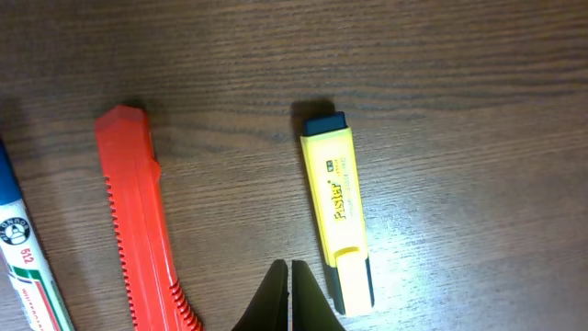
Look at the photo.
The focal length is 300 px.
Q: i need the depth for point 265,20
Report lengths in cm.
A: I'd say 14.5 cm.
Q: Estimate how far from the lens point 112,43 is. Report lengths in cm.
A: The depth is 13.9 cm.
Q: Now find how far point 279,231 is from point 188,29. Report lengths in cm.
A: They're about 11.4 cm apart.
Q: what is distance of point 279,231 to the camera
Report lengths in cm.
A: It's about 17.0 cm away.
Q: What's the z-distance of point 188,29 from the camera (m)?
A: Point 188,29 sits about 0.141 m away.
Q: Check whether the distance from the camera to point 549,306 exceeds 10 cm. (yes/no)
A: Yes.
